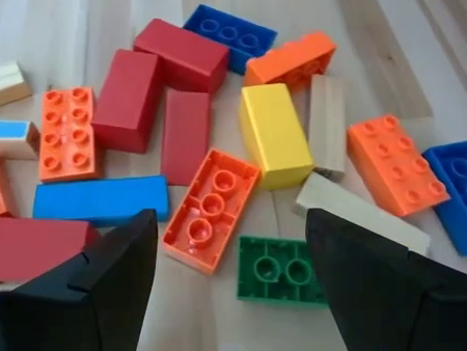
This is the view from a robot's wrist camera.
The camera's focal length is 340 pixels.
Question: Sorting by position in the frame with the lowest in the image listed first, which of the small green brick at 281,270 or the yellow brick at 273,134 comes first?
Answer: the small green brick

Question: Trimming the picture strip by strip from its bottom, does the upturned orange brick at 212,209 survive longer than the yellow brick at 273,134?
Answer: no

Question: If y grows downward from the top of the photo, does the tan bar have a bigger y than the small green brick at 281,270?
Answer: no

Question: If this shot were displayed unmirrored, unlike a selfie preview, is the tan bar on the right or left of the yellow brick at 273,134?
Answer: right

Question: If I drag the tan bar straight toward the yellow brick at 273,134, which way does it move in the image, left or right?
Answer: left

